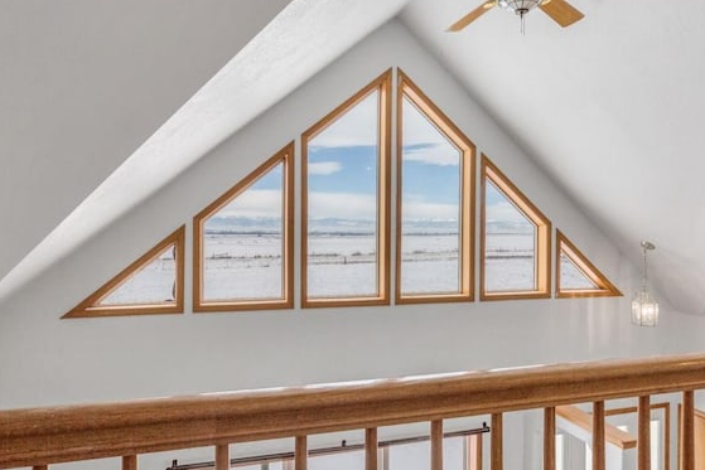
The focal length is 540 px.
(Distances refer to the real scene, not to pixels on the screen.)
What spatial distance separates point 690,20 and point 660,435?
4.07 metres

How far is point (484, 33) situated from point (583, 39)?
0.79m

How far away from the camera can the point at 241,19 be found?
1947 millimetres

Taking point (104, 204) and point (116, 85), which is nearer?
point (116, 85)

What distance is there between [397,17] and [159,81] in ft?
10.1

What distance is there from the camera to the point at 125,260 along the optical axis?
4.08 meters

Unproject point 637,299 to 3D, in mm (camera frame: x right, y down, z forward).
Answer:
(2792, 630, 5271)

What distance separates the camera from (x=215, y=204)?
430cm

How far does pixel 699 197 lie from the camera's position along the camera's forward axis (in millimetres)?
3939

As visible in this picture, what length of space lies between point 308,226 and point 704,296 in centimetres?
375

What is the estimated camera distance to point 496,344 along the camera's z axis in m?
5.00

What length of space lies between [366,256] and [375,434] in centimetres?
386

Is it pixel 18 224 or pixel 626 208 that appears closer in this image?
pixel 18 224

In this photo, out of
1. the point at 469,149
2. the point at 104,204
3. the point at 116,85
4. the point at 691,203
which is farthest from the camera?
the point at 469,149

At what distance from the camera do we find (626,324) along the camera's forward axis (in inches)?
214

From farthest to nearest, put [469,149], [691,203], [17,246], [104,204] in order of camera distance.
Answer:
[469,149]
[691,203]
[104,204]
[17,246]

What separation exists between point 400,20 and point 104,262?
308 cm

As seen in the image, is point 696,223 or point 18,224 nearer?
point 18,224

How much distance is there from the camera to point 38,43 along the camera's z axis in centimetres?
166

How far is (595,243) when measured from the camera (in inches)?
209

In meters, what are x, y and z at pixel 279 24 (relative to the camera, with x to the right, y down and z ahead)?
(-0.29, -0.83, 2.13)

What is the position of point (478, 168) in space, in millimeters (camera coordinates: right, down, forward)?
(1152, -610, 4923)

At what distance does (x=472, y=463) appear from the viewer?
4.68 m
